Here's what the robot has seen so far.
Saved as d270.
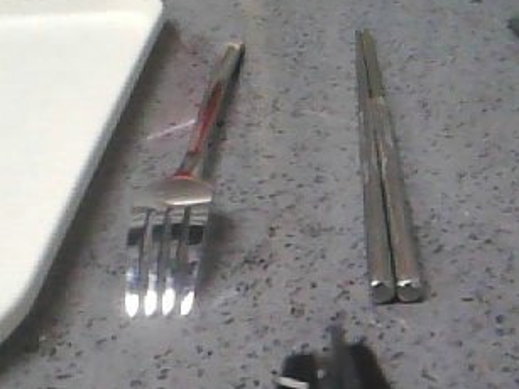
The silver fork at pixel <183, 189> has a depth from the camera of 9.8 inches.
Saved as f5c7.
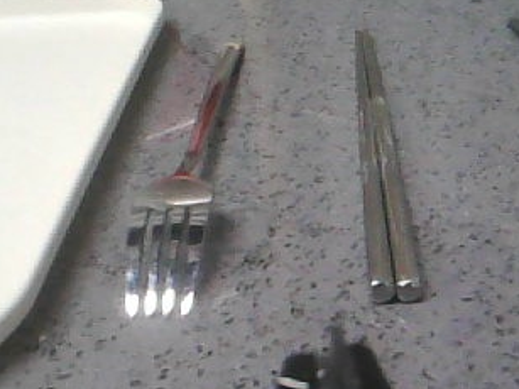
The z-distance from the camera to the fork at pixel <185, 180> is 10.0 inches.
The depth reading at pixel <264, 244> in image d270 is 9.8 inches.
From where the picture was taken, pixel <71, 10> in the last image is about 16.5 inches away.
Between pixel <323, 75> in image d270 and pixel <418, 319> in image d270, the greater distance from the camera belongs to pixel <323, 75> in image d270.
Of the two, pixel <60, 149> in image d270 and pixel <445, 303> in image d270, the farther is pixel <60, 149> in image d270.
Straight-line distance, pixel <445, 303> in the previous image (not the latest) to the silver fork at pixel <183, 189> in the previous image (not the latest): 3.3 inches.
